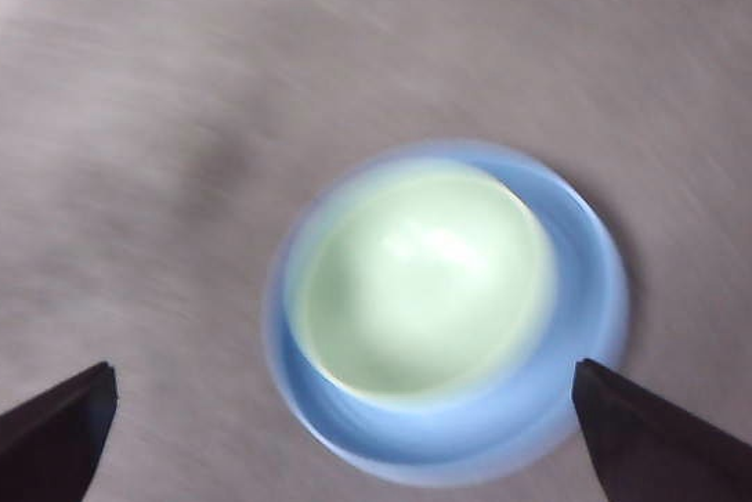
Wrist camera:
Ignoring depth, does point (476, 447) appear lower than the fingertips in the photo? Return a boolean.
true
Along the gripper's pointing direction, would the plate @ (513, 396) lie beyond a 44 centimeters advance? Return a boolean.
false
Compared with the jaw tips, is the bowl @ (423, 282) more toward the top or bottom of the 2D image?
top
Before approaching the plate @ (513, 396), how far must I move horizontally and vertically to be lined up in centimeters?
right by 9.1 centimeters, down by 13.2 centimeters
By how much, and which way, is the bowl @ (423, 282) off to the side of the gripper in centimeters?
right by 4.9 centimeters
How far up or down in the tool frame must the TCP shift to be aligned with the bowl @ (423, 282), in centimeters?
down by 9.6 centimeters
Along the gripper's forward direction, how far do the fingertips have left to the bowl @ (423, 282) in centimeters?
24.2 centimeters
